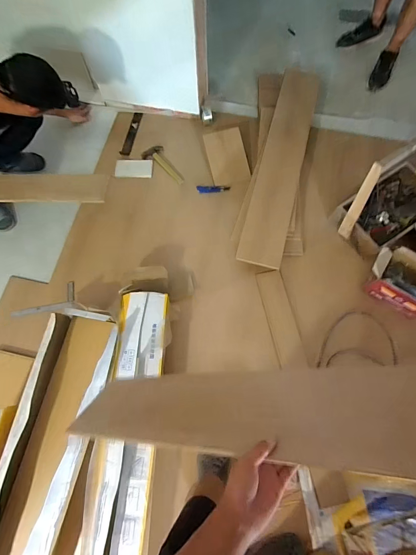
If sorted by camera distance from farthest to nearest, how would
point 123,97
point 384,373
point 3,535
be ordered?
point 123,97, point 384,373, point 3,535

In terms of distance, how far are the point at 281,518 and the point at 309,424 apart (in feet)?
1.096

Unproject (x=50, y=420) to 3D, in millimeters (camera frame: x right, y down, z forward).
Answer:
(-614, 557, 1132)

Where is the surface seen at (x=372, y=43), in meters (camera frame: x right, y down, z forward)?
(0.880, -1.249, 1.552)

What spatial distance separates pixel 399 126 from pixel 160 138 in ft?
4.199

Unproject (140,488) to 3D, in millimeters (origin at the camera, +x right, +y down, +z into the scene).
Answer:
(-235, 732, 1011)

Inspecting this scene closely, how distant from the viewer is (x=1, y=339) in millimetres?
1317

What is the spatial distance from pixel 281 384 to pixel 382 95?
1626mm

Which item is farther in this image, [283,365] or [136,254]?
[136,254]

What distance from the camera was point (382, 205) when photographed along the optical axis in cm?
138.6

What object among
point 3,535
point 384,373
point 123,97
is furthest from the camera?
point 123,97

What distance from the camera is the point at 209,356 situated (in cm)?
125.1

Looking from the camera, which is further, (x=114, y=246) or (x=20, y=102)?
(x=114, y=246)

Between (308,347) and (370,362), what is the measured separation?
286 mm

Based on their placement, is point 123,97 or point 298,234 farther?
point 123,97

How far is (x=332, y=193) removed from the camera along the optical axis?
142.1 cm

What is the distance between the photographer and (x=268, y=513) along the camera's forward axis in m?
0.431

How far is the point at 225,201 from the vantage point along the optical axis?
1.423 metres

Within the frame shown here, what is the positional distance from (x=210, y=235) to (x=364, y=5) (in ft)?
5.452

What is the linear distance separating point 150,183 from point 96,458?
47.94 inches

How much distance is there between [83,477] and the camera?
1047 millimetres

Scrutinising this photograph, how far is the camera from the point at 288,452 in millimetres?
1130

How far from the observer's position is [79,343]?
1.236m
